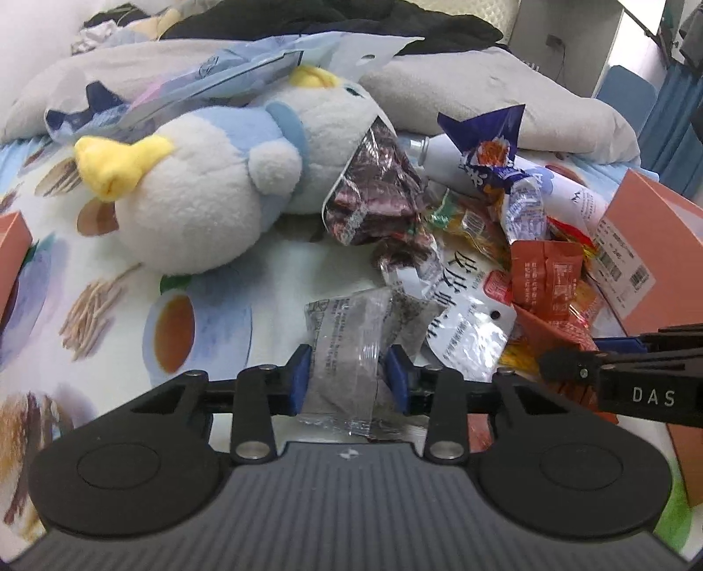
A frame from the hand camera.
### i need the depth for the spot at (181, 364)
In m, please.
~0.158 meters

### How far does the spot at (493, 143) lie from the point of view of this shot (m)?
~0.253 meters

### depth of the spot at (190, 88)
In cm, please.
~17.0 centimeters

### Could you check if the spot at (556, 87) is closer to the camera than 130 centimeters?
Yes

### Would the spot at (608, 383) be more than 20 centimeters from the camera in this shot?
No

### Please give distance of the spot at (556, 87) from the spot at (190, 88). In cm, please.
~77.7 centimeters

